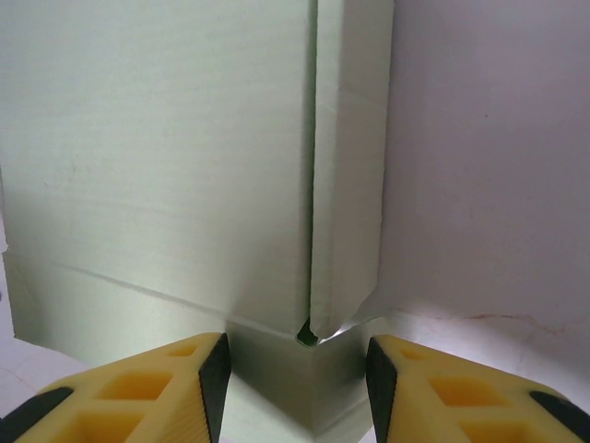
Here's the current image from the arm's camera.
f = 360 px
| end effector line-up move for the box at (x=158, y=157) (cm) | left by 4; up by 4 |
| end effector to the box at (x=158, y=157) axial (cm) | 3 |
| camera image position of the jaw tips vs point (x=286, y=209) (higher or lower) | lower |
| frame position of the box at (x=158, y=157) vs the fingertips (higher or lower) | higher |
